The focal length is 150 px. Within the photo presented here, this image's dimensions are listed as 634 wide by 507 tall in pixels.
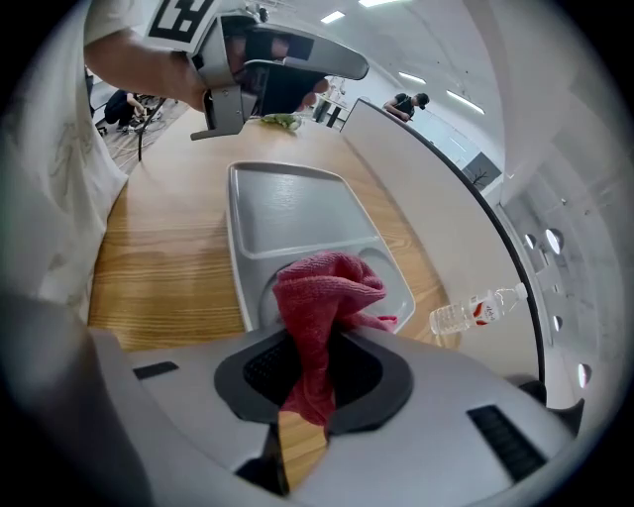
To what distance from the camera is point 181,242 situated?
0.560 ft

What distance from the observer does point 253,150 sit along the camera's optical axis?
347 millimetres

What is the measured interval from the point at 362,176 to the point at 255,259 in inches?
22.07

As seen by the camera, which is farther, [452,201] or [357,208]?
[452,201]

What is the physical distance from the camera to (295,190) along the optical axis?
0.197 m

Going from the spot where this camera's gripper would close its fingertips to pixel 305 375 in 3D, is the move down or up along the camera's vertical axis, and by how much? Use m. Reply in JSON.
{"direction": "down", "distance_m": 0.033}

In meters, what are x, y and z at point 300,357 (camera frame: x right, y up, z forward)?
(-0.011, -0.070, 0.085)

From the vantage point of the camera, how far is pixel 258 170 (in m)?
0.186

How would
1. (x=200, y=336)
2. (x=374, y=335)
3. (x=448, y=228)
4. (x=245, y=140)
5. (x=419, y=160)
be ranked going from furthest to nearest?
(x=419, y=160) > (x=448, y=228) > (x=245, y=140) > (x=200, y=336) > (x=374, y=335)

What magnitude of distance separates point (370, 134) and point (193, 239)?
33.88 inches

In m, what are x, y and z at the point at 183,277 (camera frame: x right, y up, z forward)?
(-0.171, -0.035, 0.153)

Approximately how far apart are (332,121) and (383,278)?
14.238 feet

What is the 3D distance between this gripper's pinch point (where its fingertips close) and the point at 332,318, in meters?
0.027

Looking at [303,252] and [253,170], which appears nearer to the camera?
[303,252]

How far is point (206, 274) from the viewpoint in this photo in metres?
0.170

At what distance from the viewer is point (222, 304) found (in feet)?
0.533

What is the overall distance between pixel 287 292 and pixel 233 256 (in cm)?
6.7

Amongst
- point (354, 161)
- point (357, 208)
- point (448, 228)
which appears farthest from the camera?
point (354, 161)

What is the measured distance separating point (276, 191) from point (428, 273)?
0.486 metres

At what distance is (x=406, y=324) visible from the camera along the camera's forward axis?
275mm

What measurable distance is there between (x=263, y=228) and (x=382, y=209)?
0.444 m

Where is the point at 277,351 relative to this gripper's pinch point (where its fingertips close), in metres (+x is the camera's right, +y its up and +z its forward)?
(-0.014, -0.002, -0.035)

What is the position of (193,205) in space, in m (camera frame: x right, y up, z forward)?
(-0.206, 0.075, 0.204)

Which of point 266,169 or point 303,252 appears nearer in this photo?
point 303,252

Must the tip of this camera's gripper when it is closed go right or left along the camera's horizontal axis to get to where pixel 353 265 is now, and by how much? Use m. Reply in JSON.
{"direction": "right", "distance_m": 0.030}

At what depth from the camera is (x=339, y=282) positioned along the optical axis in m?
0.085

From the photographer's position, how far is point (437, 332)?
0.290 metres
